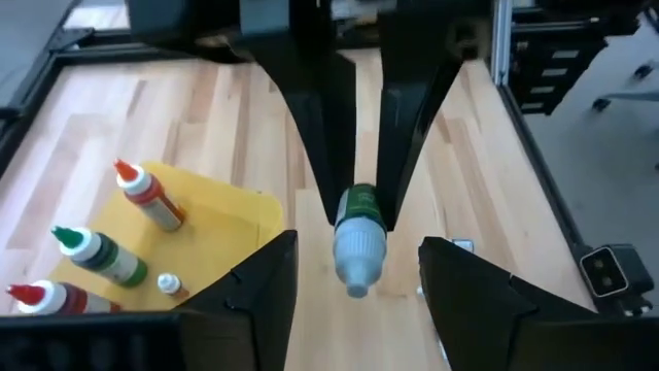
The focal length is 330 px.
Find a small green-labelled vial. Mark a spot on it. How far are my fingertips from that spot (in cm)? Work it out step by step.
Where the fingertips would meet: at (363, 246), depth ≈ 11.0 cm
Small green-labelled vial: at (93, 250), depth ≈ 30.1 cm
Ahead = object depth - fingertip depth = 30.1 - 11.0 = 19.1 cm
Right of the fingertips ≈ -22.8 cm
Down from the fingertips ≈ 3.8 cm
Straight-line distance = √(ahead² + right² + down²) = √(19.1² + (-22.8)² + 3.8²) = 30.0 cm
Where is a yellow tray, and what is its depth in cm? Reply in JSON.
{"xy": [234, 221], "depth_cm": 41.1}
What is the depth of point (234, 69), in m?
0.558
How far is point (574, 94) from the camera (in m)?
1.687
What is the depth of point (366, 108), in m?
0.507
